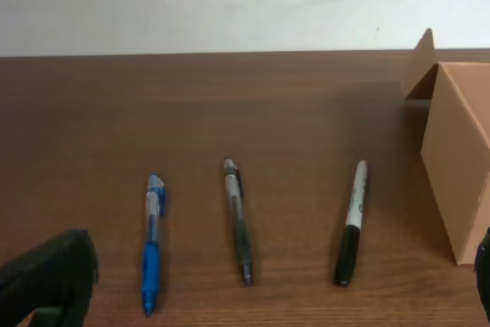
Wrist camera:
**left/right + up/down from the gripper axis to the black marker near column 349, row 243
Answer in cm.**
right by 4.3 and down by 14.9

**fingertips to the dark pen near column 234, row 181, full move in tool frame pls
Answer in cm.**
left by 5.3, down by 14.3 and forward by 22.0

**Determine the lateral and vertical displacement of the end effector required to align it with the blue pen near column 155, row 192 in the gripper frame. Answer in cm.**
left by 12.0 and down by 14.4

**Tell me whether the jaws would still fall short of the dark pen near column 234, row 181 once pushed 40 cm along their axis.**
Nope.

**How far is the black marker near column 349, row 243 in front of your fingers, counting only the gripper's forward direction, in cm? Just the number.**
15.1

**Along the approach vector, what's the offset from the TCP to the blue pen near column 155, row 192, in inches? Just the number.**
8.1

